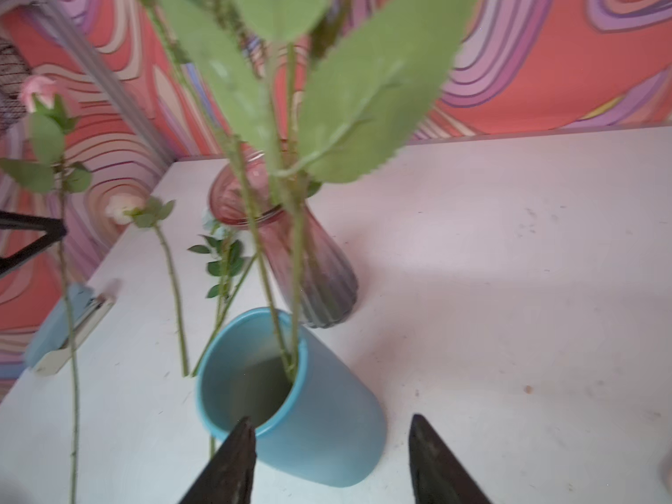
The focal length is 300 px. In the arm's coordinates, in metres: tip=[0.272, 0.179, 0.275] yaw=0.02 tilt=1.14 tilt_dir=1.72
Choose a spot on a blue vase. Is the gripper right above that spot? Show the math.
Blue vase: pixel (321, 435)
Where the gripper would land: (401, 486)
Offset right in the picture ≈ -0.034 m
Offset up in the picture ≈ 0.016 m
Picture right, in the arm's axes = (cos(yaw), sin(yaw)) = (cos(0.02), sin(0.02)) = (1.000, 0.020)
Picture up, in the arm's axes = (-sin(yaw), cos(yaw)) = (-0.020, 1.000)
Move = offset right · picture right + offset up · picture up = -0.034 · (1.000, 0.020) + 0.016 · (-0.020, 1.000) = (-0.034, 0.015) m
Target = tip + move = (0.272, 0.179) + (-0.034, 0.015) = (0.238, 0.194) m
Distance to move = √((-0.034)² + 0.015²) = 0.037 m
Lined up (within 0.02 m)? 0.037 ≥ 0.02, so no
